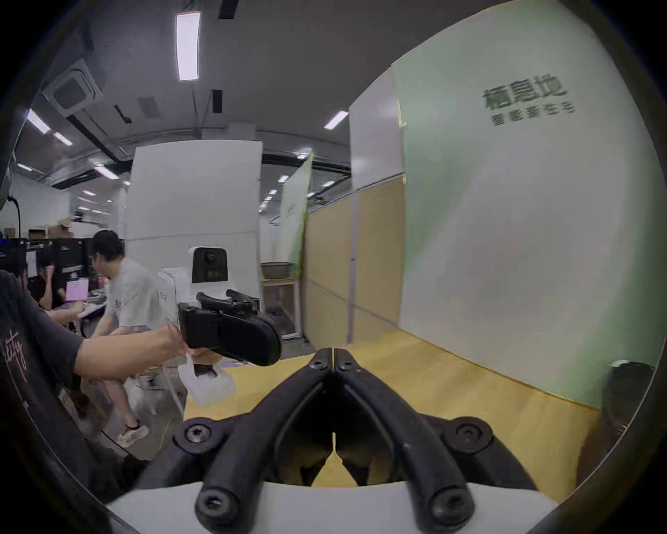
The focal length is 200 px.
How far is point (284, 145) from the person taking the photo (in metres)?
4.938

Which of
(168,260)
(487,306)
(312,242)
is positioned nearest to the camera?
(487,306)

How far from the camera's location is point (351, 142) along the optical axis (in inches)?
44.03

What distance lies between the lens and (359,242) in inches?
42.29

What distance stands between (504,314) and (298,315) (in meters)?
2.042

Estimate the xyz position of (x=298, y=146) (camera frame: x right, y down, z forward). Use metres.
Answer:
(-1.027, -3.569, 5.072)

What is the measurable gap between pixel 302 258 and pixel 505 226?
188.6cm

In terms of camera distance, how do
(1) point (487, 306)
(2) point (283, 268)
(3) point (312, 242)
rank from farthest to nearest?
(2) point (283, 268)
(3) point (312, 242)
(1) point (487, 306)

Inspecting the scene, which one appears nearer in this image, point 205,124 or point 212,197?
point 212,197

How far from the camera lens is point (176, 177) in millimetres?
1170

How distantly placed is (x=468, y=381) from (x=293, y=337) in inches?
81.53

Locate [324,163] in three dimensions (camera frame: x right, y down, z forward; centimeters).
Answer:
(-23.8, -293.0, 507.4)

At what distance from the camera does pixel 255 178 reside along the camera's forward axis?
1.446 meters

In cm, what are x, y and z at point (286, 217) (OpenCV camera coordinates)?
(-63.4, -67.8, 258.4)

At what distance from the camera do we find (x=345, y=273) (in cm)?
125.0

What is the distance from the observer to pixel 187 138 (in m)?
3.488

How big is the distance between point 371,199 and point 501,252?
67.0 centimetres

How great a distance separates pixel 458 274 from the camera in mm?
540

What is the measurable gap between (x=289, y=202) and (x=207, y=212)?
1.377m

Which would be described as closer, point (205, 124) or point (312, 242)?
point (312, 242)

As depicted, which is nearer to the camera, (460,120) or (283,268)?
(460,120)

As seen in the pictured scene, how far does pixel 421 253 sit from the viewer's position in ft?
2.233

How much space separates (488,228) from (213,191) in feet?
5.647
